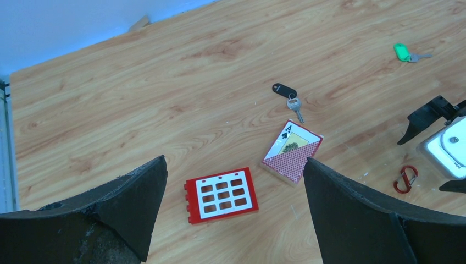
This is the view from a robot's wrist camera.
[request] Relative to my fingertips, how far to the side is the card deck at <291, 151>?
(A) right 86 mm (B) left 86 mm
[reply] (A) right 86 mm
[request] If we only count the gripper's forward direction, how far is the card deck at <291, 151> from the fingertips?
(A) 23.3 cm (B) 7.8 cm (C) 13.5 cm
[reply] (C) 13.5 cm
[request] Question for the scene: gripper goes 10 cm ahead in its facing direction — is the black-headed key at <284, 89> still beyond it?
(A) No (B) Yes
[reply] (B) Yes
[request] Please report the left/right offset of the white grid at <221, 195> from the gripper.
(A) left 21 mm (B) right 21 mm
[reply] (A) left 21 mm
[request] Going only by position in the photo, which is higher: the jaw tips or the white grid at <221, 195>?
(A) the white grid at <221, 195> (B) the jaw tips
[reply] (B) the jaw tips
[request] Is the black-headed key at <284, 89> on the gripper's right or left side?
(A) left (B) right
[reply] (B) right
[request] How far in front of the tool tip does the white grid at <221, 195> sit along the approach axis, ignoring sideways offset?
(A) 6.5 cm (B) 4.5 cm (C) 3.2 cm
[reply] (A) 6.5 cm
